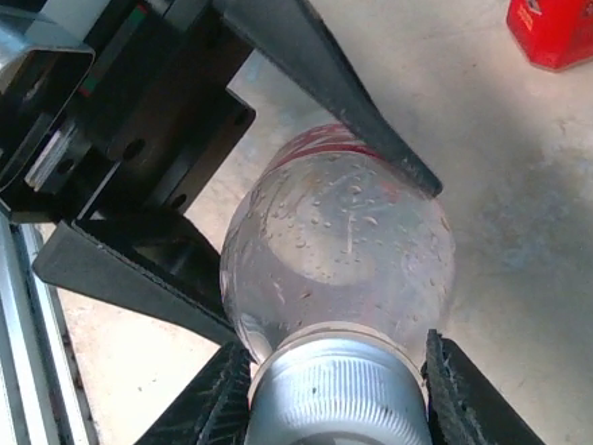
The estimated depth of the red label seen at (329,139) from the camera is 16.1 cm.
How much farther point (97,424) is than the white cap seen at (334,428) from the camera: 23.2 cm.
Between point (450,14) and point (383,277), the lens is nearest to point (383,277).
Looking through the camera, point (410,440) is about 7.9 cm away.
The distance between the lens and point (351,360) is 8.4 cm.
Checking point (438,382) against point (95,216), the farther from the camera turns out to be point (95,216).
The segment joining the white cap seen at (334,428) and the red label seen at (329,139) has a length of 9.9 cm.
